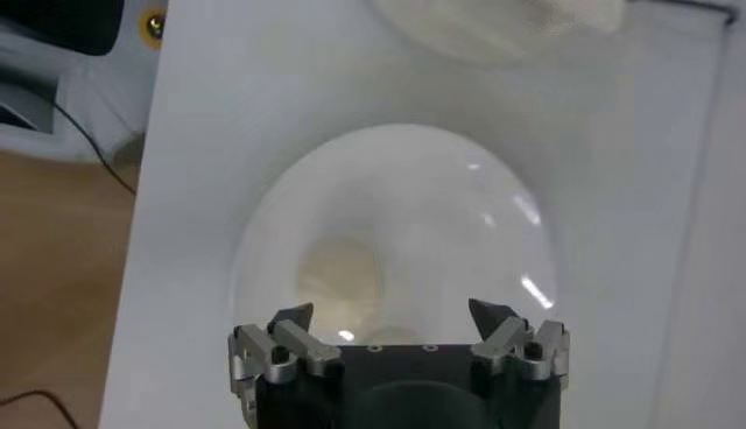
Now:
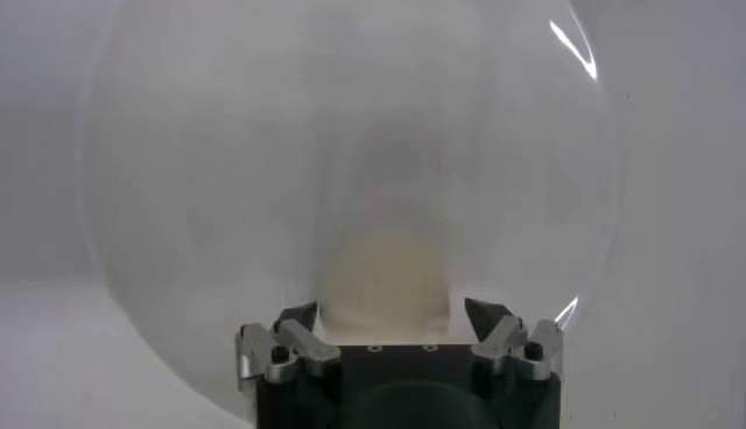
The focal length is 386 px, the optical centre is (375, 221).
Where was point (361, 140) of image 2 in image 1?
[390, 271]
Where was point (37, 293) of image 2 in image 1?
[190, 339]
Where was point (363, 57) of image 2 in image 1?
[399, 221]
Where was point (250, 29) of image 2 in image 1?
[335, 202]
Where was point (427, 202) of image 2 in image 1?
[425, 313]
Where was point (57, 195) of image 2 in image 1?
[211, 285]
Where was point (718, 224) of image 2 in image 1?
[634, 349]
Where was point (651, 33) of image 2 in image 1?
[597, 214]
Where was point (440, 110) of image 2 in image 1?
[442, 256]
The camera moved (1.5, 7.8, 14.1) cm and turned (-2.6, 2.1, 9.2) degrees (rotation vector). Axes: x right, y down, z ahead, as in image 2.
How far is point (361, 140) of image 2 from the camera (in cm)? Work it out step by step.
Match in image 1: (390, 271)
Lens distortion: small
Corrected for the turn = (390, 271) rotated by (2.6, -2.1, -9.2) degrees = (382, 251)
Disparity in y = 251 − 140 = 111 px
Pixels from centre = 251 − 221 = 30 px
Depth = (focal length × move down − pixels from centre × move ahead) ÷ disparity = (386 × 7.8 − 30 × 14.1) ÷ 111 = (3010.8 − 423) ÷ 111 = 2587.8 ÷ 111 = 23.3 cm
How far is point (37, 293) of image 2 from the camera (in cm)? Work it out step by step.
Match in image 1: (190, 339)
Lens distortion: small
Corrected for the turn = (190, 339) rotated by (2.6, -2.1, -9.2) degrees = (195, 351)
Disparity in x = 195 − 37 = 158 px
Pixels from centre = 195 − 375 = -180 px
Depth = (focal length × move right − pixels from centre × move ahead) ÷ disparity = (386 × 1.5 − (-180) × 14.1) ÷ 158 = (579 − (-2538)) ÷ 158 = 3117 ÷ 158 = 19.7 cm
